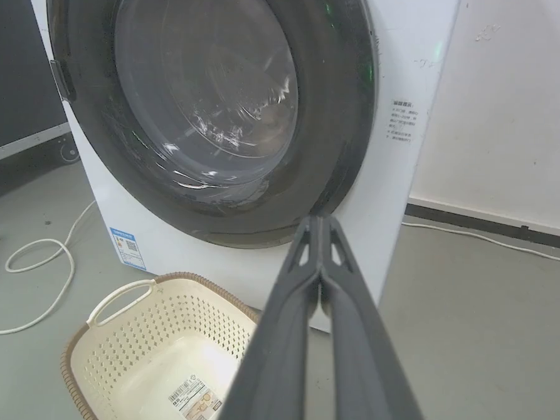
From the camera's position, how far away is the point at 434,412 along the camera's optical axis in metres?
0.511

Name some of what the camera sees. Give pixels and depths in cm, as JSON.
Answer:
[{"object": "door", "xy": [207, 103], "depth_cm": 50.0}]

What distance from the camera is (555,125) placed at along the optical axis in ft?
2.275

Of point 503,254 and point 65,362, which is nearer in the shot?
point 65,362

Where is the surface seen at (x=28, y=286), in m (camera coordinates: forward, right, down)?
(0.777, -0.600, 0.184)

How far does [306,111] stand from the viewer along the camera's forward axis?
0.351m

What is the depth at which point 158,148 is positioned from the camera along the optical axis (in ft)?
1.773

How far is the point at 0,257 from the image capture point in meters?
0.866

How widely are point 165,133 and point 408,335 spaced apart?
630mm

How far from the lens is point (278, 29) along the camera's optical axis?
0.368m

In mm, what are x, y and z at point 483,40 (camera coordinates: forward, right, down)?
(676, 488, -411)

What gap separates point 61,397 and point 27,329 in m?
0.201

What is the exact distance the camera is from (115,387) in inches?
21.73

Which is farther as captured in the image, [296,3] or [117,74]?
[117,74]

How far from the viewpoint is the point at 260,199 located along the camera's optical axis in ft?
1.459

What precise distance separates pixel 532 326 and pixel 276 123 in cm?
73.0

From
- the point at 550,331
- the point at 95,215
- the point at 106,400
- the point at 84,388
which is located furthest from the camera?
the point at 95,215

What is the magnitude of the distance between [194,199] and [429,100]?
1.213ft
